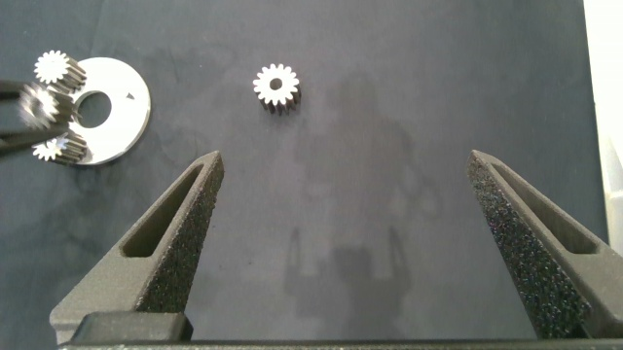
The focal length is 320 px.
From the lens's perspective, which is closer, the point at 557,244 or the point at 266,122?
the point at 557,244

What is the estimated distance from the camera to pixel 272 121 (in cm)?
37.6

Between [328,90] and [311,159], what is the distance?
0.088 meters

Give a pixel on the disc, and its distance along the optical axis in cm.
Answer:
(123,107), 38.5 cm

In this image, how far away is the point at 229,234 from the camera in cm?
35.3

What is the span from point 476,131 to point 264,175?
24.7cm

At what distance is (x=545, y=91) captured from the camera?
1.192 feet

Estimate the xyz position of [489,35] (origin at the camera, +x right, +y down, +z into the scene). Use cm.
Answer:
(21.0, -17.0, 38.1)

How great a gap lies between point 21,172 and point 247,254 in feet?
0.988

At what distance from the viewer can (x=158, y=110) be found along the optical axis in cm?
38.8

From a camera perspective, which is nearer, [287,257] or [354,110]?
[287,257]

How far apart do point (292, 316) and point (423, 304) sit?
138 millimetres

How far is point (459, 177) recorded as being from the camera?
0.350 metres

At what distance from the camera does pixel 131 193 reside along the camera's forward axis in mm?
370

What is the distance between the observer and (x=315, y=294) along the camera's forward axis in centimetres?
33.5

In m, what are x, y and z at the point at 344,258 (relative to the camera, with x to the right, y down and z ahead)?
(0.030, 0.089, 0.341)

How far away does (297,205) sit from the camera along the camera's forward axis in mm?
355

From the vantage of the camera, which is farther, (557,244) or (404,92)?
(404,92)
